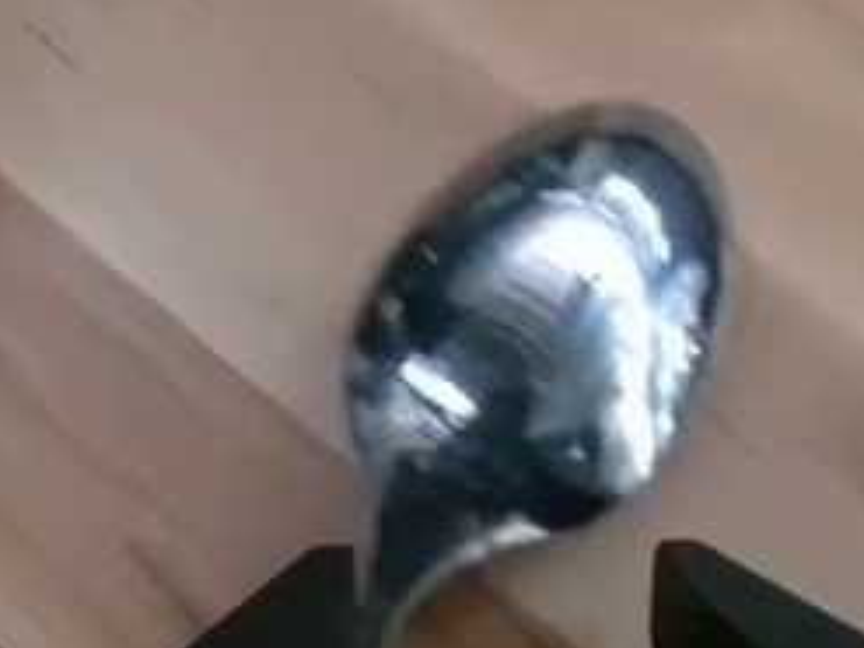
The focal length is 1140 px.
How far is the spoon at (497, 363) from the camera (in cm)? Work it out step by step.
Real size ≈ 3.5 cm
Opposite edges: (410, 236), (600, 514)
Size in the image = √((600 − 410)² + (514 − 236)²) = 337 px
Depth = focal length × real size / size in the image = 1140 × 3.5 / 337 = 11.8 cm
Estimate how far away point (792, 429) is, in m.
0.119
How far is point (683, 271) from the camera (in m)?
0.118
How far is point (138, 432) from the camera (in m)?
0.131
